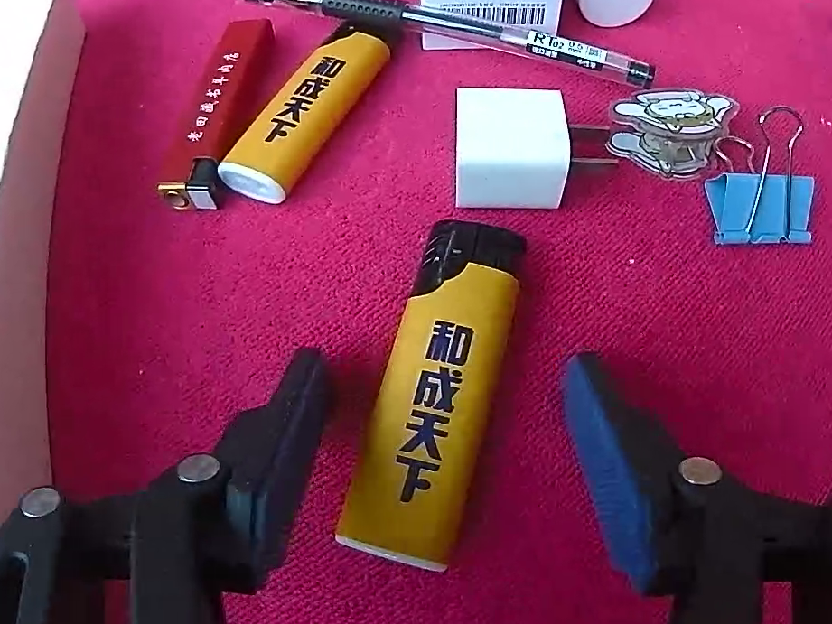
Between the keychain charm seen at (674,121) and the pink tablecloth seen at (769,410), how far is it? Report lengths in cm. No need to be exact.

~8 centimetres.

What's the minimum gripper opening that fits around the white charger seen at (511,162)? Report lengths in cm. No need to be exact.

~3 centimetres.

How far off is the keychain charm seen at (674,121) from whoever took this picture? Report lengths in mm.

~150 millimetres.

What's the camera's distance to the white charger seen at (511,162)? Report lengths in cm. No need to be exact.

~13 centimetres.

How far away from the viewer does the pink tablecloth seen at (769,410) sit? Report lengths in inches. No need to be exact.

~5 inches.

